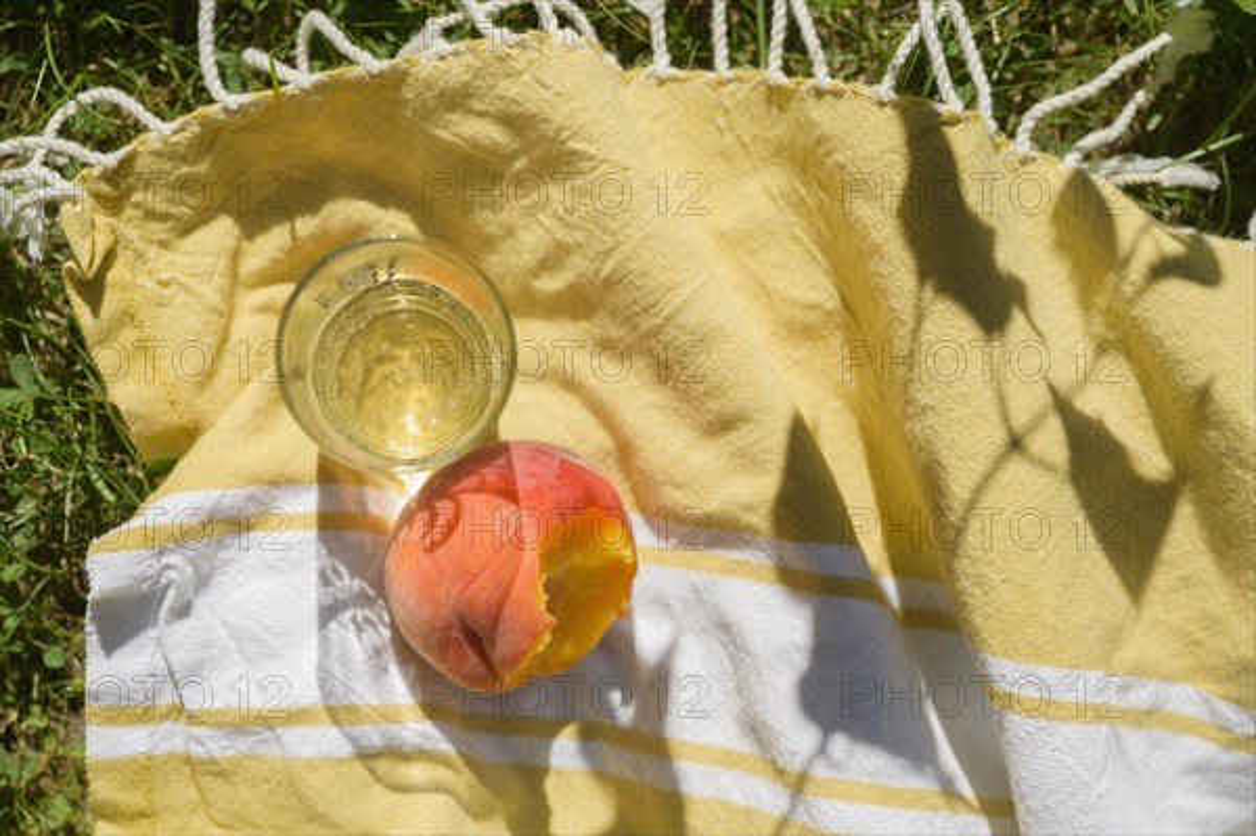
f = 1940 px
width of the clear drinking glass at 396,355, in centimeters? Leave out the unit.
7.3
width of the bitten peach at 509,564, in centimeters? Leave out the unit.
7.5
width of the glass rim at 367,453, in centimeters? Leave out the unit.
7.3
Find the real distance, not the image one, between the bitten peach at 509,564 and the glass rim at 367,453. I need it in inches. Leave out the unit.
2.4
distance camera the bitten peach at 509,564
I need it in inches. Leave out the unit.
21.9
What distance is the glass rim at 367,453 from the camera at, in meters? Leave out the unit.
0.582
